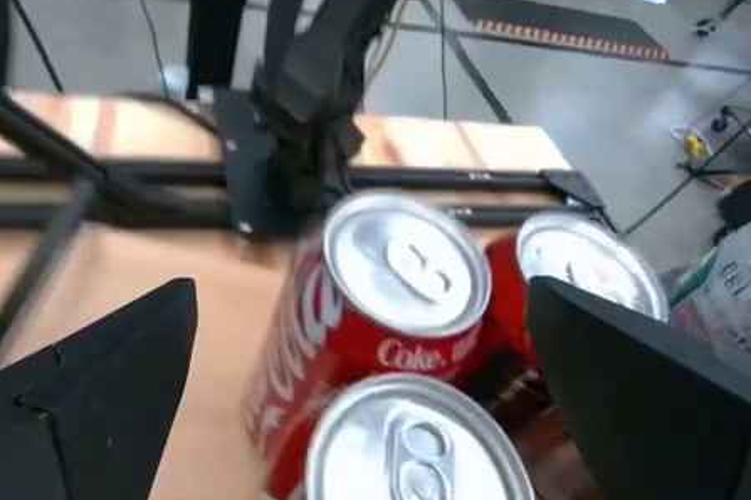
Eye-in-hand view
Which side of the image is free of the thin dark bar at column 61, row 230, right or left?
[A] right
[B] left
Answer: [A] right
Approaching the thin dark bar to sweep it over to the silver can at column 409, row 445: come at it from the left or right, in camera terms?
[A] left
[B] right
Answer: [A] left
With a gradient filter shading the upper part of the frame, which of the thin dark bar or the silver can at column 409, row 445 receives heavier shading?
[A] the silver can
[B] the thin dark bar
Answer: [B] the thin dark bar
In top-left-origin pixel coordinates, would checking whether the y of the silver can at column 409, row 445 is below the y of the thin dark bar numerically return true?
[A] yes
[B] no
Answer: [B] no
